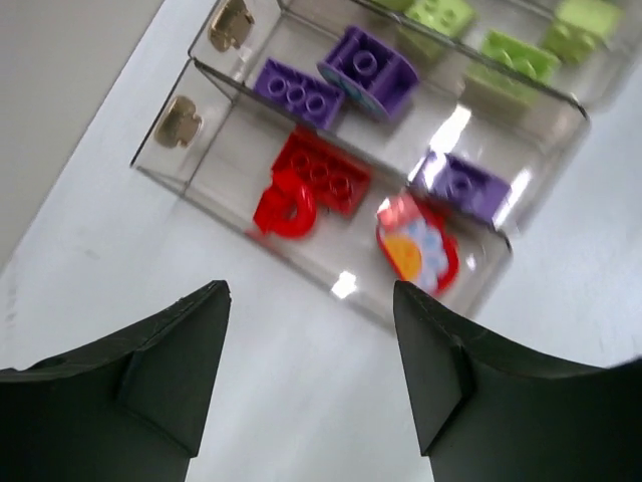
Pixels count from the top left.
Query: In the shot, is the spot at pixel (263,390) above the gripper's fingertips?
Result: No
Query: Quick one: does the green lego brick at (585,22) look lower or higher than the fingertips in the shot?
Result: Higher
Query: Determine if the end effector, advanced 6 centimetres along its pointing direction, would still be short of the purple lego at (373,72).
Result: Yes
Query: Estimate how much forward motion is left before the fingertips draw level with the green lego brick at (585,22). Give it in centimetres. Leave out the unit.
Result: 16.7
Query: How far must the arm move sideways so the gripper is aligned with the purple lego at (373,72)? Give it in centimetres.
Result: right: 3.8
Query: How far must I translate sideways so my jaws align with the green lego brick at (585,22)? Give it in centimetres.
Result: right: 16.2
